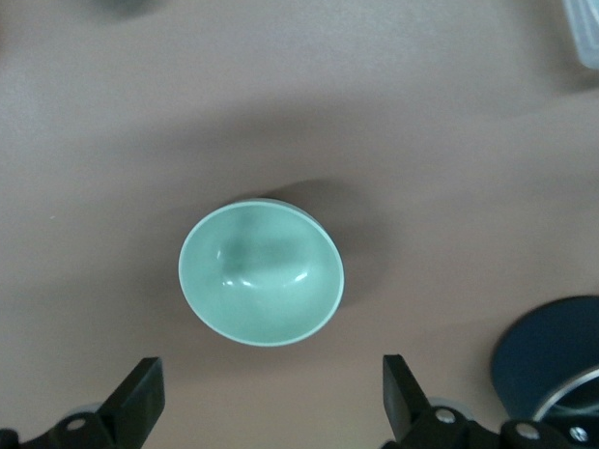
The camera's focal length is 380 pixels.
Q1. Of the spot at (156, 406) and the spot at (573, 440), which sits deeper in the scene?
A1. The spot at (573, 440)

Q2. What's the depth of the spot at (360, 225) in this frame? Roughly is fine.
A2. 339 millimeters

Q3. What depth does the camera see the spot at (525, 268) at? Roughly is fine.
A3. 347 millimeters

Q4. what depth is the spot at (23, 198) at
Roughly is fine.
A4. 345 millimeters

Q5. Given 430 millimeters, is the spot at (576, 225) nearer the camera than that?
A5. Yes

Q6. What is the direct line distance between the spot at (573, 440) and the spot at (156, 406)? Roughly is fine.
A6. 331 millimeters

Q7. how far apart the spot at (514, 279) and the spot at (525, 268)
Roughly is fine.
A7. 14 millimeters

